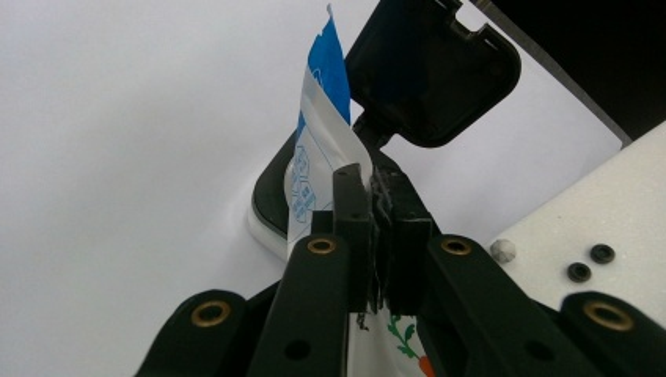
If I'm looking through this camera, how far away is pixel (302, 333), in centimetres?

It's about 5.3 centimetres away.

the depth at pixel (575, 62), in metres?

It's roughly 0.547 metres from the lens.

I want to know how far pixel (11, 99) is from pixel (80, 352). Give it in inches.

Just about 6.7 inches.

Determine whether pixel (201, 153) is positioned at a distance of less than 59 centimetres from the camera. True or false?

True.

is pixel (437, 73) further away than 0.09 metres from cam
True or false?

True.

